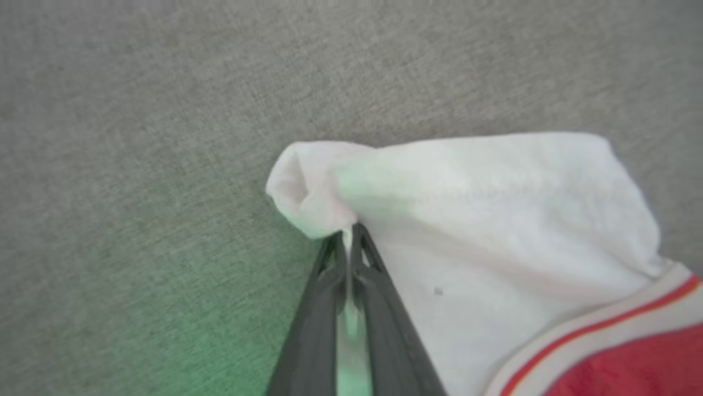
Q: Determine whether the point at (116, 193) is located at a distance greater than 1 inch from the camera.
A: yes
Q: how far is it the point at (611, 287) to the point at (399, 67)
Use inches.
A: Roughly 4.3 inches.
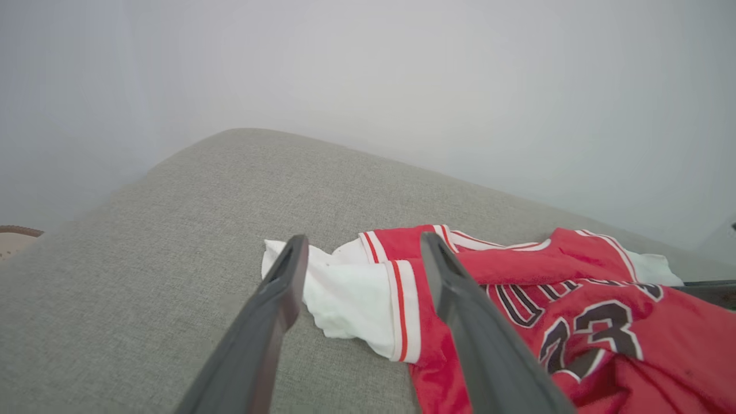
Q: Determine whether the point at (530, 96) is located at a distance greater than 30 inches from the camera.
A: no
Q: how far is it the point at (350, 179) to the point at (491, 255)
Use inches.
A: Roughly 7.4 inches.
